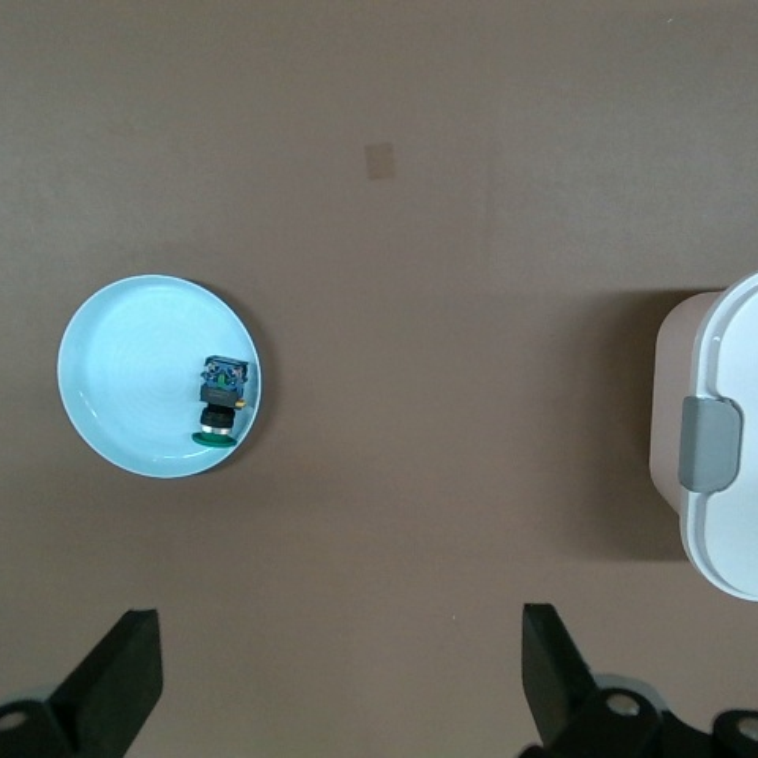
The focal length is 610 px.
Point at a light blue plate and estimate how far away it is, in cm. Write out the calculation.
Location: (135, 346)
Edges: (90, 445), (228, 307)
Size in the image = sqrt((228 - 90)**2 + (445 - 307)**2) = 195 px
True size ~ 18.3 cm
Depth = focal length * true size / size in the image = 610 * 18.3 / 195 = 57.2 cm
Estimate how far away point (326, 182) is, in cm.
53.0
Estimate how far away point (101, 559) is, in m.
0.599
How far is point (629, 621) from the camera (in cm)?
59.5
